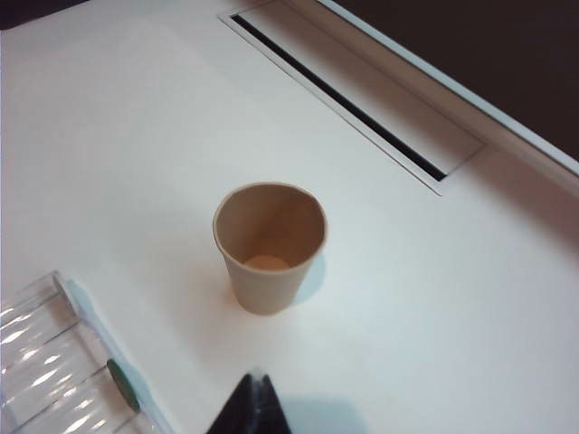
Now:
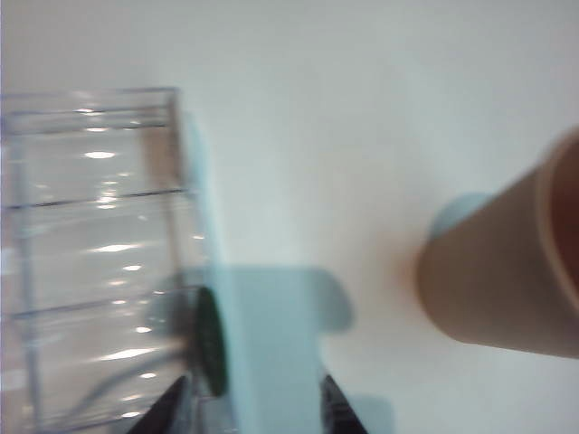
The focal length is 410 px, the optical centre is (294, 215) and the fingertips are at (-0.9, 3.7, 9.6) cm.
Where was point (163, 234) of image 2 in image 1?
[78, 349]
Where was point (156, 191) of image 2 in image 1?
[66, 328]
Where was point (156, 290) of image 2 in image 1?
[84, 381]
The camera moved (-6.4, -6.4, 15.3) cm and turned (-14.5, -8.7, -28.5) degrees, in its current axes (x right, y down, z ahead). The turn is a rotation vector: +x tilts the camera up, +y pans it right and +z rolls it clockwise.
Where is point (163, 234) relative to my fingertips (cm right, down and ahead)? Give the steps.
In image 1: (78, 349)
Lens distortion: small
With the camera's turn undone = (78, 349) rotated by (14.5, 8.7, 28.5) degrees = (144, 146)
Parallax in y = 146 - 234 = -88 px
Pixels from centre = 146 - 215 = -69 px
Depth = (focal length * move down - pixels from centre * move ahead) / parallax = (410 * (-6.4) - (-69) * 15.3) / (-88) = (-2624 - (-1055.7)) / (-88) = -1568.3 / (-88) = 17.8 cm
Right of the camera = (x - centre x) * depth / focal length = (163 - 294) * 17.8 / 410 = -5.7 cm
Down from the camera = (y - centre y) * depth / focal length = (234 - 215) * 17.8 / 410 = 0.8 cm
From the fingertips = (right, down, depth) - fingertips = (-5.7, 0.8, 17.8) - (-0.9, 3.7, 9.6) = (-4.8, -2.9, 8.2) cm
Between the fingers? no
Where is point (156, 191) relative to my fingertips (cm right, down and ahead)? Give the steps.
In image 1: (66, 328)
Lens distortion: small
With the camera's turn undone = (66, 328) rotated by (14.5, 8.7, 28.5) degrees = (141, 124)
Parallax in y = 124 - 191 = -67 px
Pixels from centre = 124 - 215 = -91 px
Depth = (focal length * move down - pixels from centre * move ahead) / parallax = (410 * (-6.4) - (-91) * 15.3) / (-67) = (-2624 - (-1392.3)) / (-67) = -1231.7 / (-67) = 18.4 cm
Right of the camera = (x - centre x) * depth / focal length = (156 - 294) * 18.4 / 410 = -6.2 cm
Down from the camera = (y - centre y) * depth / focal length = (191 - 215) * 18.4 / 410 = -1.1 cm
From the fingertips = (right, down, depth) - fingertips = (-6.2, -1.1, 18.4) - (-0.9, 3.7, 9.6) = (-5.3, -4.8, 8.8) cm
Between the fingers? no
